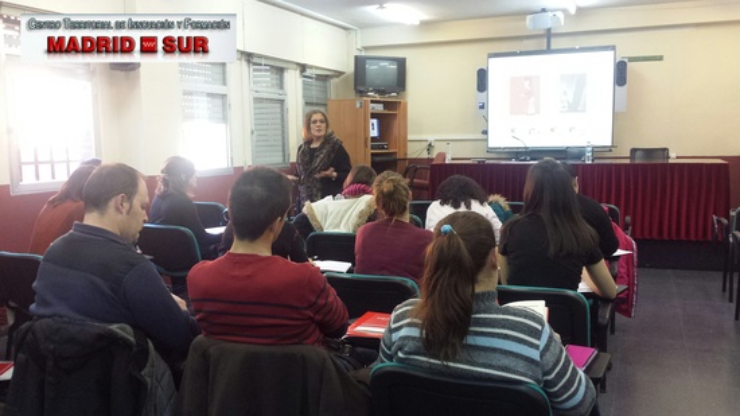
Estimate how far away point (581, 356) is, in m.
1.756
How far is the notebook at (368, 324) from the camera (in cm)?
200.4
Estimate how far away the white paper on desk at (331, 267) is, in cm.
289.9
